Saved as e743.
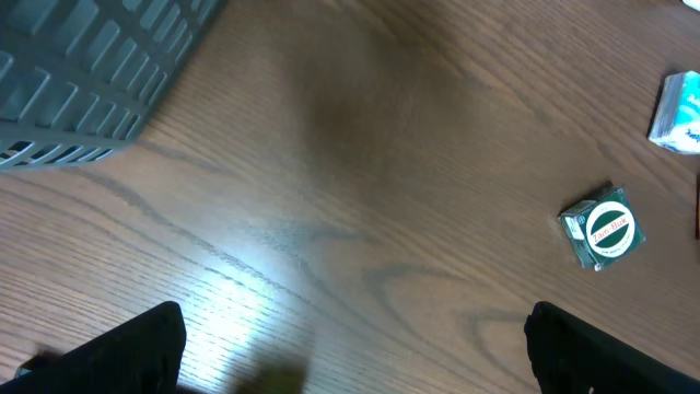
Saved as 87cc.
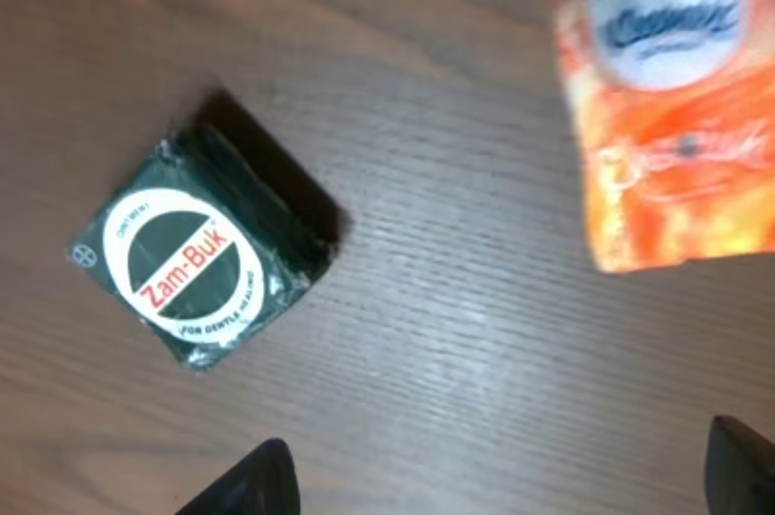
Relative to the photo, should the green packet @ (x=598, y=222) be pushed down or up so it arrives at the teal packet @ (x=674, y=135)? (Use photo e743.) Up.
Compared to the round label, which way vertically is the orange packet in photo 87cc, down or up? Up.
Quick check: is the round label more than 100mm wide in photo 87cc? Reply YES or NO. NO.
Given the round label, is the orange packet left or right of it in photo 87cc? Right.
